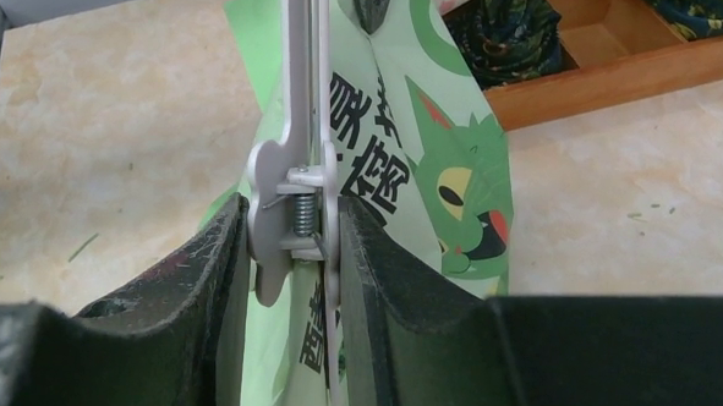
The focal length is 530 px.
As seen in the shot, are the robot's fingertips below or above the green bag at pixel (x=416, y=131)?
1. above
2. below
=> 2.
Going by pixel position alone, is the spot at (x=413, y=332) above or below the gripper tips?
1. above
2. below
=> 2.
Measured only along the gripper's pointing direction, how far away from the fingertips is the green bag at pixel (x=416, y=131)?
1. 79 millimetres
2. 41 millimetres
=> 1.
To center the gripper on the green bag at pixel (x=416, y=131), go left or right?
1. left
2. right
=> 2.
